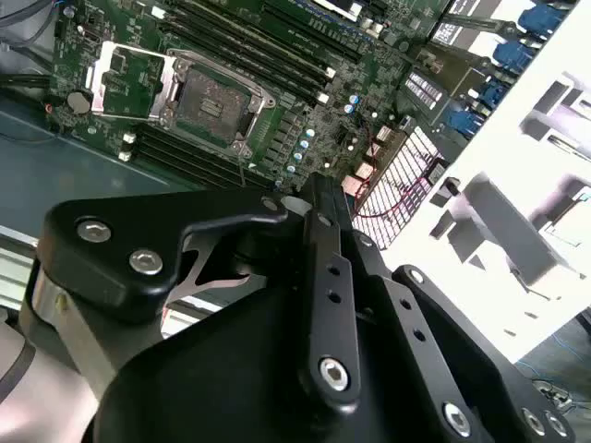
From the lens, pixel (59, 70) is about 32.8 cm away.
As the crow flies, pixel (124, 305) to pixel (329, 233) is 6.2 cm.
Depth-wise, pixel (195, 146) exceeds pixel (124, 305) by 29.1 cm.
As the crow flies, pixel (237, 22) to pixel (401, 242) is 22.2 cm.
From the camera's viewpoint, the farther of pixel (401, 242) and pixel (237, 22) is pixel (237, 22).
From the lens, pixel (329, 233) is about 11.1 cm away.
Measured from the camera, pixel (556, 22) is 18.2 cm away.
